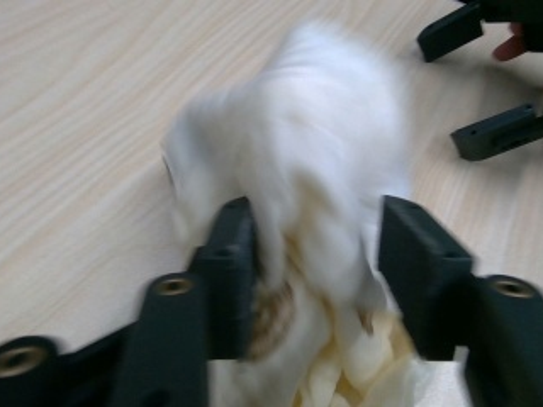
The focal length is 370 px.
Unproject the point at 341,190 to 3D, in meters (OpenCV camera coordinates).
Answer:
(0.019, -0.003, 0.100)

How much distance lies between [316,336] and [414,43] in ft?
0.840

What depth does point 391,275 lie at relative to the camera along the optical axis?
91 mm

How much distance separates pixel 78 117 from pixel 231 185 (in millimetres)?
120

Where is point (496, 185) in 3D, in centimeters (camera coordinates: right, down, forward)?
(12.7, -1.0, 20.2)

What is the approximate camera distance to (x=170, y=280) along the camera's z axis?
0.070m

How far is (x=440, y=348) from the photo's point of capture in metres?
0.074

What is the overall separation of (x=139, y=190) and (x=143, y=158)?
0.020m

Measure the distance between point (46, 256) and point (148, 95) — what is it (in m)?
0.103

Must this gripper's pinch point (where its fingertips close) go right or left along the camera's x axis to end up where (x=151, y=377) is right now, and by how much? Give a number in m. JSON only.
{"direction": "left", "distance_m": 0.030}

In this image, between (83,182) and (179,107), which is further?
(179,107)

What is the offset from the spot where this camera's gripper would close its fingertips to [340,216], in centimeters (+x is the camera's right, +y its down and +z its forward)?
(0.4, -0.4, -1.7)

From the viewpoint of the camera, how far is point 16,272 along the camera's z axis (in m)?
0.148

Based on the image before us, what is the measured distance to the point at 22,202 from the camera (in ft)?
0.541

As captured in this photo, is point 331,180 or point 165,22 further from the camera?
point 165,22

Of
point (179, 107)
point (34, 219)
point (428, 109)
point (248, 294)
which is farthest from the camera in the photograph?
point (428, 109)

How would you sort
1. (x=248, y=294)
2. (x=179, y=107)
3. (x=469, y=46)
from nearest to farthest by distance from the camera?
1. (x=248, y=294)
2. (x=179, y=107)
3. (x=469, y=46)

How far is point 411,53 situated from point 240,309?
254mm

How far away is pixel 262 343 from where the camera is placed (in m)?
0.093

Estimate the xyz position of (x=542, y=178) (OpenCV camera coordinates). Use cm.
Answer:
(15.9, -1.4, 20.9)

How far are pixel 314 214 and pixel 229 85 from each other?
150 millimetres

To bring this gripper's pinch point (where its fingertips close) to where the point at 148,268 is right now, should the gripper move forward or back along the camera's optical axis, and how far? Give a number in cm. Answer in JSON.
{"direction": "forward", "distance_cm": 4.1}

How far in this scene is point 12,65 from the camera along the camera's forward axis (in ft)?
0.692

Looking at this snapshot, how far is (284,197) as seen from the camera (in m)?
0.098

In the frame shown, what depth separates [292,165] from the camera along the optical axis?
9.8 centimetres

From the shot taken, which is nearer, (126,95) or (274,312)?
(274,312)

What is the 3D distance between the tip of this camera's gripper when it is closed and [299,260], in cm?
2.0
